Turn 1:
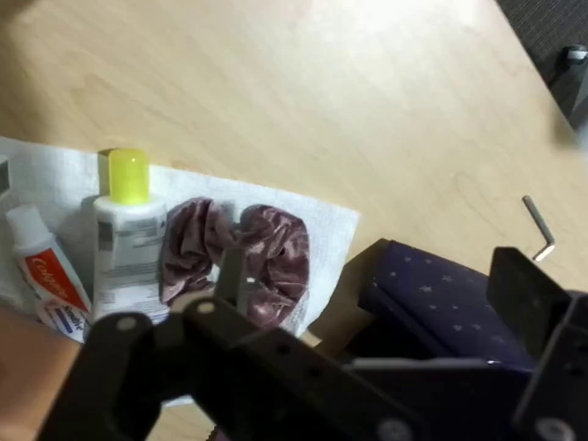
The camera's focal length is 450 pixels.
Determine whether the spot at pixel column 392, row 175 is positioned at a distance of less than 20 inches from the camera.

yes

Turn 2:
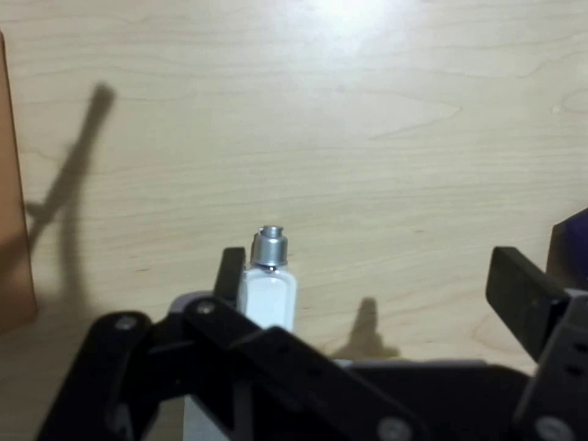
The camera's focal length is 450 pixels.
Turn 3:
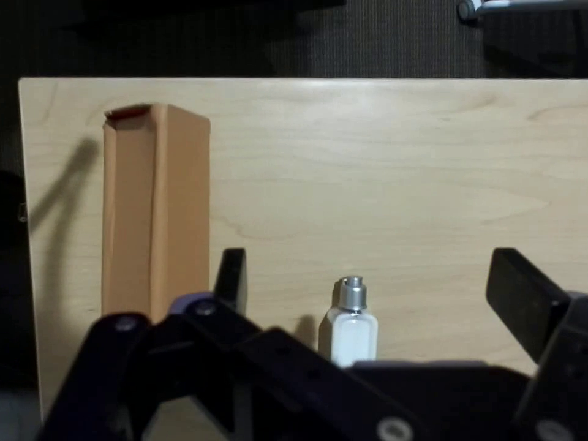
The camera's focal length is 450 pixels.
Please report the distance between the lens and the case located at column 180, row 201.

approx. 10.0 inches

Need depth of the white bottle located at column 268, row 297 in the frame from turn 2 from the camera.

approx. 9.6 inches

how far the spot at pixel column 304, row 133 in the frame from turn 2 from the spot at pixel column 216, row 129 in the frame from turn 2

approx. 1.9 inches

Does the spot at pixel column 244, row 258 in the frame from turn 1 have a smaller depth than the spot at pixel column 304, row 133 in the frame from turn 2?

yes

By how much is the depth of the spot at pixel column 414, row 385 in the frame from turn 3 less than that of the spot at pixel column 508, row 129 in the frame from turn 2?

6.9 inches

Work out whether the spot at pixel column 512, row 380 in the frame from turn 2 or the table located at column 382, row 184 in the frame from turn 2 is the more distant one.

the table located at column 382, row 184 in the frame from turn 2

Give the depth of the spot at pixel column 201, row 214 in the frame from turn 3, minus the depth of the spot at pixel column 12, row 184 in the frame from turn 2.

1.9 inches

